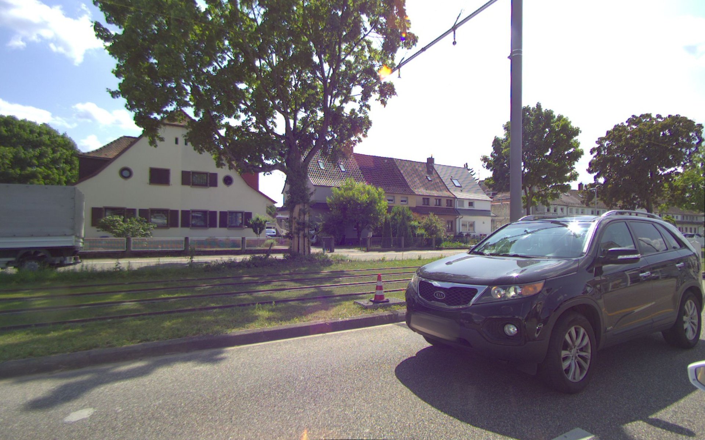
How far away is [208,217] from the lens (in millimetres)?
26877

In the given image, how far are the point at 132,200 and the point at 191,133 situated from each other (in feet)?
42.2

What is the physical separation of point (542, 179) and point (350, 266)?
15805 mm

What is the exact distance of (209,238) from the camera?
83.1ft

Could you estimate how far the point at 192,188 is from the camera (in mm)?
26361

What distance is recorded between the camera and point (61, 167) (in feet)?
117

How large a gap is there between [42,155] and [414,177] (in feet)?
125

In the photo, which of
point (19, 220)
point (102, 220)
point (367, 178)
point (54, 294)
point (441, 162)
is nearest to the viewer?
point (54, 294)

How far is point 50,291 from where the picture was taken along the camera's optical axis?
27.4 feet

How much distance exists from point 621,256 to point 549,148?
20.8m

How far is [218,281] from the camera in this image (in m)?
9.82

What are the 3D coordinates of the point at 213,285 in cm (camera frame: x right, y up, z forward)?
(-372, -157, 948)

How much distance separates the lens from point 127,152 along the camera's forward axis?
2436 centimetres

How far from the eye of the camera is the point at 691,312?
486cm

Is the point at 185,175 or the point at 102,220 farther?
the point at 185,175

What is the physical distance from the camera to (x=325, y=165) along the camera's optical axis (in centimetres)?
3896

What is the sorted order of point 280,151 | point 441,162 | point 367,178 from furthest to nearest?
point 441,162, point 367,178, point 280,151

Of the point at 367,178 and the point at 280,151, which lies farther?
the point at 367,178

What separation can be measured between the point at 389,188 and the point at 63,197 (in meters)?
32.1

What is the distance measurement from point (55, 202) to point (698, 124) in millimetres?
45016

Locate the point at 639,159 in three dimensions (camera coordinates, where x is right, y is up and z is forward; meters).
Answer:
(23.96, 5.13, 30.46)

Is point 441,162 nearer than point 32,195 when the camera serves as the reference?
No

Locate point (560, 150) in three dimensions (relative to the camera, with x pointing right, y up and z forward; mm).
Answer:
(13723, 4637, 24143)
